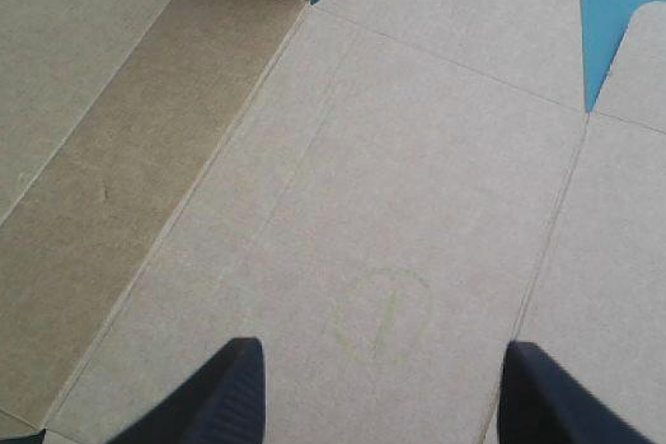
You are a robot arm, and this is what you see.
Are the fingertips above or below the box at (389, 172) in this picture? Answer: below
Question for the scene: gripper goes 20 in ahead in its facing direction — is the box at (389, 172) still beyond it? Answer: no
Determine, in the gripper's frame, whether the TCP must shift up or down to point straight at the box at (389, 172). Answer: down
